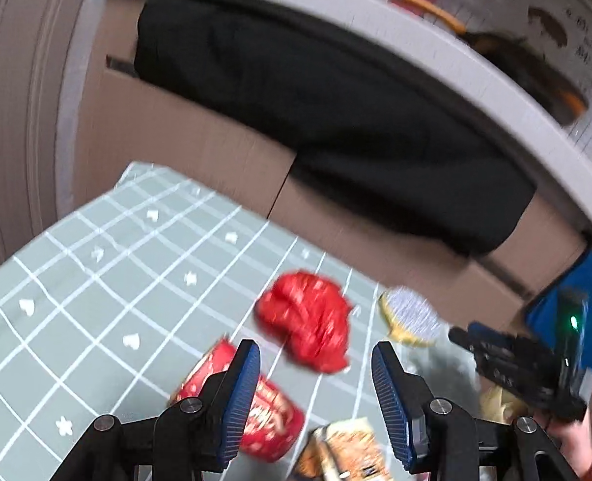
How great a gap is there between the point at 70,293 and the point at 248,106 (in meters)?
0.315

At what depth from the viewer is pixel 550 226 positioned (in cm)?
32.8

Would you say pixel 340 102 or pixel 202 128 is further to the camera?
pixel 202 128

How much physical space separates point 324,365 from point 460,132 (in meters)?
0.312

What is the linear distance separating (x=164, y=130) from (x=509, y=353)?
567 mm

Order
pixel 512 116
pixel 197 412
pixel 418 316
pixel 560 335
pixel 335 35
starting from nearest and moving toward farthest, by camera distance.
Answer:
pixel 197 412 < pixel 560 335 < pixel 512 116 < pixel 335 35 < pixel 418 316

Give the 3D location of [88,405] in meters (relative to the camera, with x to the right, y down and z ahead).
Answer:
(-0.154, 0.114, 0.157)

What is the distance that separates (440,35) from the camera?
260 mm

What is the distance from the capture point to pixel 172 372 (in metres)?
0.213

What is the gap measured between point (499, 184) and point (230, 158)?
15.07 inches

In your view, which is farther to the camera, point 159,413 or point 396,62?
point 396,62

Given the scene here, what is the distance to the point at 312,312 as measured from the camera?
0.259 meters

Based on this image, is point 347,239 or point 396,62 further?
point 347,239

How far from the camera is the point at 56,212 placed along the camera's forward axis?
57.6cm

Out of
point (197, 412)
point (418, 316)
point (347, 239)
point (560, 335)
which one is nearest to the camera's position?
point (197, 412)

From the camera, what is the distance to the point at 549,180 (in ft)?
0.997

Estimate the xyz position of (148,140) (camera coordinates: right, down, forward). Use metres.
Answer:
(-0.262, -0.181, 0.472)

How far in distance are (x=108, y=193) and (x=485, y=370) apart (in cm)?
46.3

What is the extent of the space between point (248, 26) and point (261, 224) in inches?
11.30

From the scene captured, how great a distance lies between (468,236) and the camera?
0.348 metres

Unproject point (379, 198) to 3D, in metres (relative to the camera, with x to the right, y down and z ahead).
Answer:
(0.108, -0.056, 0.381)

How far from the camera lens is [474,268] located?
39.9cm

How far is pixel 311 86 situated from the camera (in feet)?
1.120
